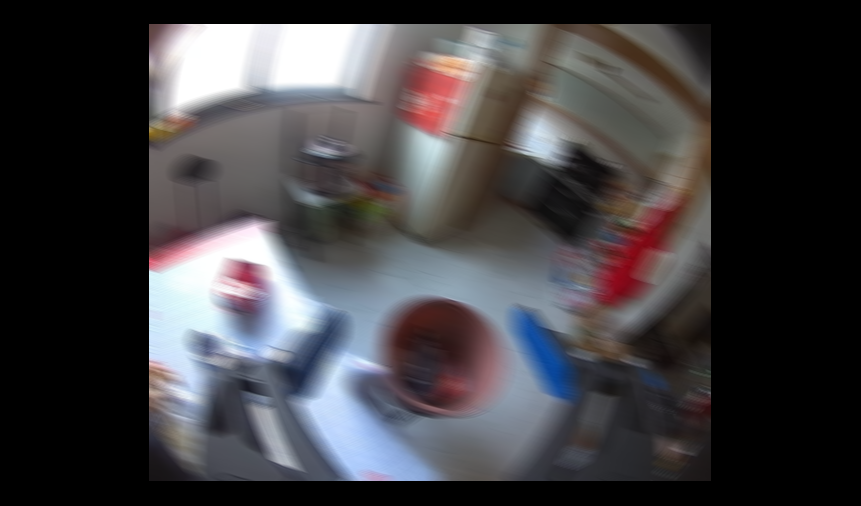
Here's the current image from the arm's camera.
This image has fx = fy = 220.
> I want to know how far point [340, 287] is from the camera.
~3.9 ft
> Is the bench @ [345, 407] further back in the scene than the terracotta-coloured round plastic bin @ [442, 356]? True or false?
False
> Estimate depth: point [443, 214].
~5.5 ft
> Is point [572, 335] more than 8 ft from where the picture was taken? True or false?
False
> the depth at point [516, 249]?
~6.9 ft
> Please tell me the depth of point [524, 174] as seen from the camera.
~8.9 ft
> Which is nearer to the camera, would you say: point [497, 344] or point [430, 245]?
Point [497, 344]
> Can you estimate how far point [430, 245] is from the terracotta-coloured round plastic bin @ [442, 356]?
~4.0 ft
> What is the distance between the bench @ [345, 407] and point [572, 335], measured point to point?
~6.2 ft
